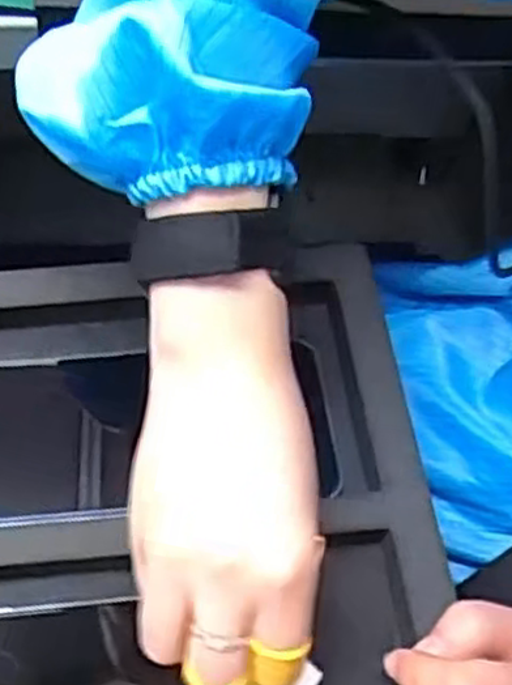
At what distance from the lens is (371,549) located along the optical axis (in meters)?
0.385

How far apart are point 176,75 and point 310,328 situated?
0.604 feet

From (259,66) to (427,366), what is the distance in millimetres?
230

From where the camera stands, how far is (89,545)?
1.176 ft

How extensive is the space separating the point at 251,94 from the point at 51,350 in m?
0.186

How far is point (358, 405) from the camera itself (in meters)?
0.411

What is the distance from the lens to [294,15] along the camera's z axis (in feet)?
0.983

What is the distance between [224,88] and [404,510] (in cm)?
19.9

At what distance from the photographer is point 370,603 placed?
0.376 meters

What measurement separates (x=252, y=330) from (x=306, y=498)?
2.32 inches

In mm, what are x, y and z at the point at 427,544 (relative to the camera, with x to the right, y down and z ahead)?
(68, 82, 382)

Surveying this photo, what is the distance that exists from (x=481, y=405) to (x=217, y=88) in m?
0.253

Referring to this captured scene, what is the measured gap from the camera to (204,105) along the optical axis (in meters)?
0.273

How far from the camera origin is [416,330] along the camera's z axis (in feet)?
1.664

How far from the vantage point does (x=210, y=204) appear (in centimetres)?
30.2

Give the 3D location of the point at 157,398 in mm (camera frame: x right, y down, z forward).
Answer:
(-36, 20, 319)

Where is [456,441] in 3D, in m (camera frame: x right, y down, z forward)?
(0.095, 0.047, 0.452)

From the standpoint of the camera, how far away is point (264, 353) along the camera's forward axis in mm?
308
